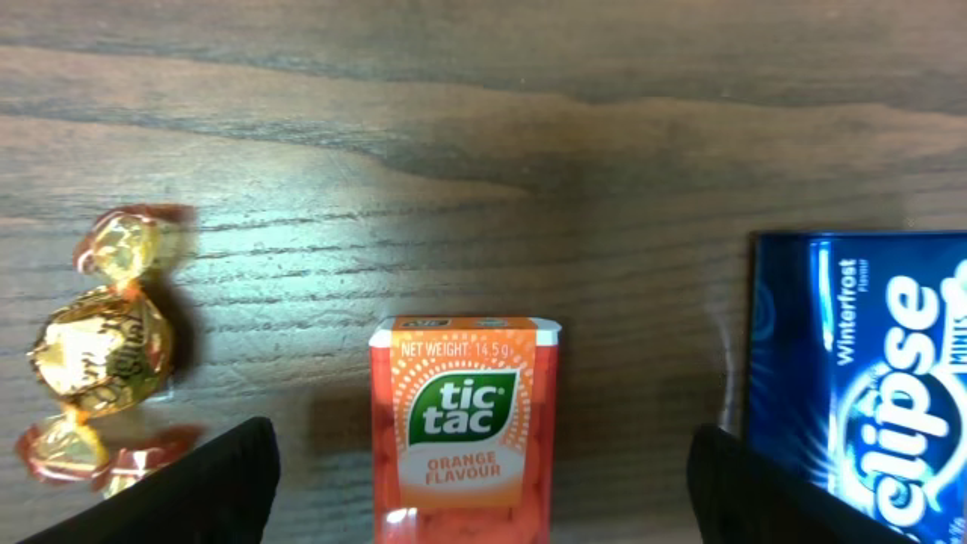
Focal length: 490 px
If this image were projected onto a thin translucent screen, which side of the gold foil-wrapped candy at x=97, y=355 would the flat blue mint pack at x=869, y=363 seem to be on, left or right, to someone standing beside the projector? -> right
After a vertical flip of this frame, where would the flat blue mint pack at x=869, y=363 appear: left or right? -> right
